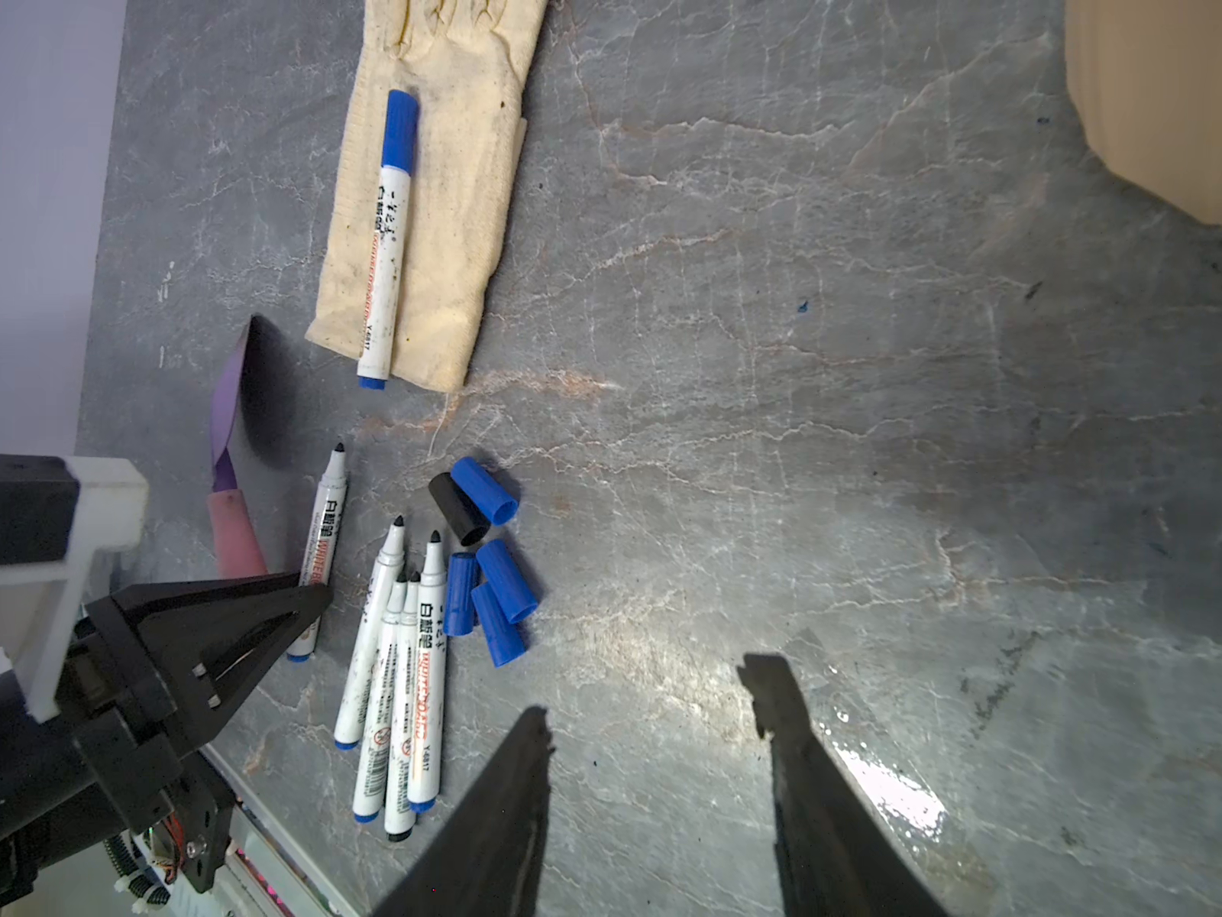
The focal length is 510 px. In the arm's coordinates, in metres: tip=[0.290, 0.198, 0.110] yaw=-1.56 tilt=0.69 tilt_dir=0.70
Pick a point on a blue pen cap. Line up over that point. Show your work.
Blue pen cap: pixel (494, 501)
Where the gripper would land: (782, 606)
Offset right in the image ≈ -0.125 m
Offset up in the image ≈ 0.031 m
Image right, in the arm's axes = (cos(yaw), sin(yaw)) = (cos(-1.56), sin(-1.56)) = (0.011, -1.000)
Image up, in the arm's axes = (-sin(yaw), cos(yaw)) = (1.000, 0.011)
Move = offset right * image right + offset up * image up = -0.125 * (0.011, -1.000) + 0.031 * (1.000, 0.011) = (0.030, 0.125) m
Goal = tip + move = (0.290, 0.198) + (0.030, 0.125) = (0.320, 0.323) m
Distance to move = sqrt(0.030^2 + 0.125^2) = 0.129 m
Lined up before moving (within 0.02 m)? 0.129 >= 0.02, so no
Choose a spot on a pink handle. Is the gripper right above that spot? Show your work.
Pink handle: pixel (234, 542)
Where the gripper would land: (782, 606)
Offset right in the image ≈ -0.322 m
Offset up in the image ≈ 0.003 m
Image right, in the arm's axes = (cos(yaw), sin(yaw)) = (cos(-1.56), sin(-1.56)) = (0.011, -1.000)
Image up, in the arm's axes = (-sin(yaw), cos(yaw)) = (1.000, 0.011)
Move = offset right * image right + offset up * image up = -0.322 * (0.011, -1.000) + 0.003 * (1.000, 0.011) = (-0.001, 0.322) m
Goal = tip + move = (0.290, 0.198) + (-0.001, 0.322) = (0.289, 0.520) m
Distance to move = sqrt((-0.001)^2 + 0.322^2) = 0.322 m
Lined up (within 0.02 m)? 0.322 >= 0.02, so no
